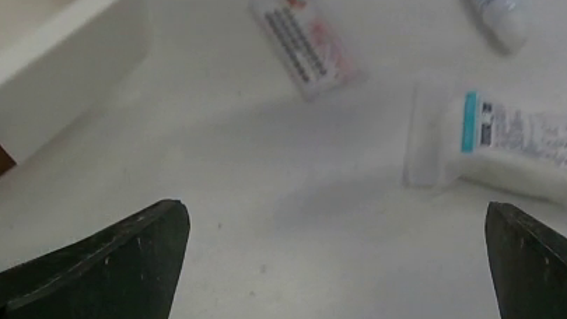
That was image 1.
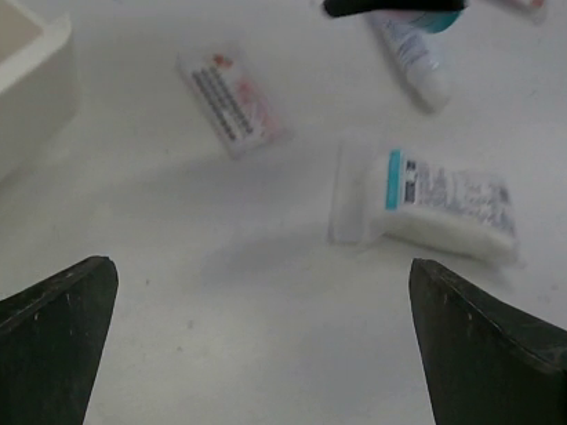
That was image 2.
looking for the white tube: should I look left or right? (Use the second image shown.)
right
